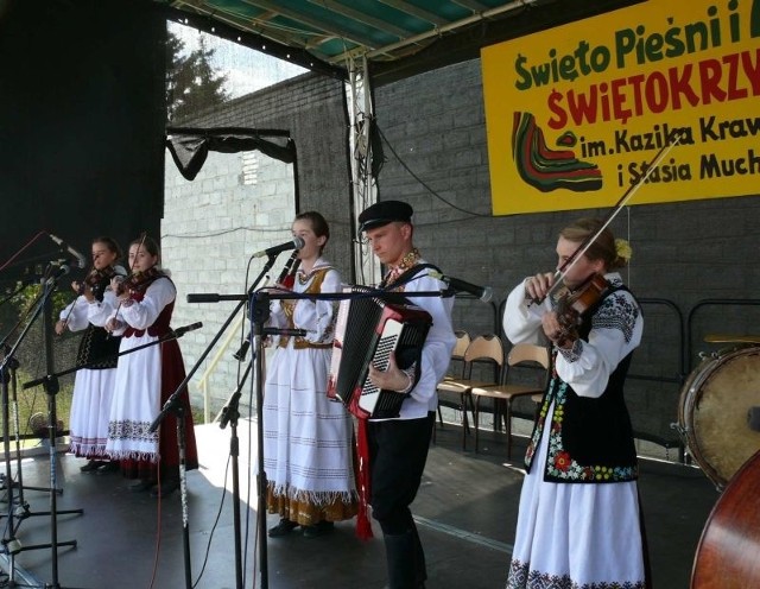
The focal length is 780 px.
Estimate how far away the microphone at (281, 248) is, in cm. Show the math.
Edges: (253, 257), (302, 239)
True span across the view ≈ 22.2 cm
Span in pixels = √((302 − 253)² + (257 − 239)²) = 52 px
Distance from the camera = focal length × true span / span in pixels = 780 × 22.2 / 52 = 333.0 cm
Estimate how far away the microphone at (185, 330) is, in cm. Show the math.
Edges: (172, 335), (202, 322)
True span across the view ≈ 13.2 cm
Span in pixels = √((202 − 172)² + (335 − 322)²) = 33 px
Distance from the camera = focal length × true span / span in pixels = 780 × 13.2 / 33 = 312.0 cm
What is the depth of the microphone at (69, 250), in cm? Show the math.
Edges: (50, 233), (84, 267)
True span across the view ≈ 27.3 cm
Span in pixels = √((84 − 50)² + (267 − 233)²) = 48 px
Distance from the camera = focal length × true span / span in pixels = 780 × 27.3 / 48 = 443.6 cm
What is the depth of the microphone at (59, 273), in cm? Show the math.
Edges: (57, 260), (57, 283)
True span across the view ≈ 11.0 cm
Span in pixels = 283 − 260 = 23 px
Distance from the camera = focal length × true span / span in pixels = 780 × 11.0 / 23 = 373.0 cm
